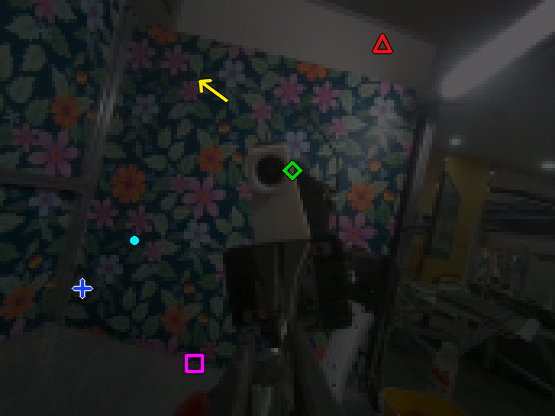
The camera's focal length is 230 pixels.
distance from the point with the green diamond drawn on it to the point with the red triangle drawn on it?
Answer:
Around 98.1 centimeters.
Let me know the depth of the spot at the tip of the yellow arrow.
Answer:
Around 76.9 centimeters.
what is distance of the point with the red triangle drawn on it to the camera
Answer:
Around 89.7 centimeters.
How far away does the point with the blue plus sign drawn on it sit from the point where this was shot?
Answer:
Around 74.8 centimeters.
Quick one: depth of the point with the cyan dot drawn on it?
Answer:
Around 75.6 centimeters.
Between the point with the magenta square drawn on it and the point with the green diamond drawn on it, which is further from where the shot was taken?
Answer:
The point with the magenta square drawn on it.
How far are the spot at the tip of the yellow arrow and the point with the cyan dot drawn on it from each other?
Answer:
Around 53.3 centimeters.
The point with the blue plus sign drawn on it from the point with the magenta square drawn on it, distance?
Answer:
Around 43.9 centimeters.
